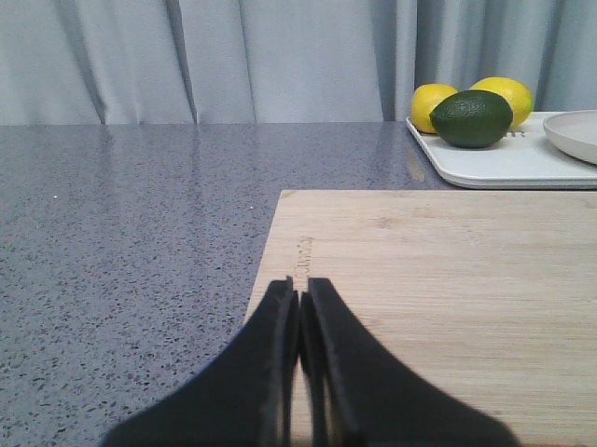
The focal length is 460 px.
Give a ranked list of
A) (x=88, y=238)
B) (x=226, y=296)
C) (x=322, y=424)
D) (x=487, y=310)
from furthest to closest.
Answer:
(x=88, y=238), (x=226, y=296), (x=487, y=310), (x=322, y=424)

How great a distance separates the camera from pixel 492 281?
249mm

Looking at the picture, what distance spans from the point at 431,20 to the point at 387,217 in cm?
44.2

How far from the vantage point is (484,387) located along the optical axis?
0.595 feet

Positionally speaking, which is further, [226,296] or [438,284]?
[226,296]

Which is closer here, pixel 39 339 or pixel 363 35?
pixel 39 339

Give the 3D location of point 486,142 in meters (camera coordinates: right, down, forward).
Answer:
(0.207, -0.067, 0.508)

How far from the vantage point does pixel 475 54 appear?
0.682 metres

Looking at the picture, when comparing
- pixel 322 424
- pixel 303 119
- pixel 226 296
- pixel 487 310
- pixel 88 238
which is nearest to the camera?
pixel 322 424

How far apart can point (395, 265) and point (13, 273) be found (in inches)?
9.66

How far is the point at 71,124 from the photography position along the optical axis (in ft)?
2.249

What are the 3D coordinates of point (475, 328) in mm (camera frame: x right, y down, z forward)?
(82, 58, 214)

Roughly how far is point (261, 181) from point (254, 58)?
0.846 feet

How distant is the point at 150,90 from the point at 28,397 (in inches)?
20.56

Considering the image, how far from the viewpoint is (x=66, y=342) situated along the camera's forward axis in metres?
0.237

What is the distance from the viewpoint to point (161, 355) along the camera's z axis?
22.5 cm

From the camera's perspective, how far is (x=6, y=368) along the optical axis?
0.723 feet

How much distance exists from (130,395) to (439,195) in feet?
0.866

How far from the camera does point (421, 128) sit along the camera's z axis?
57.7cm

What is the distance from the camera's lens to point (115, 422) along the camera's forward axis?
0.189m

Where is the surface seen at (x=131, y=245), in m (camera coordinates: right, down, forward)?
(-0.122, 0.031, 0.332)

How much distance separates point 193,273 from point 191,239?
0.161ft

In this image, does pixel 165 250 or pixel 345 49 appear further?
pixel 345 49
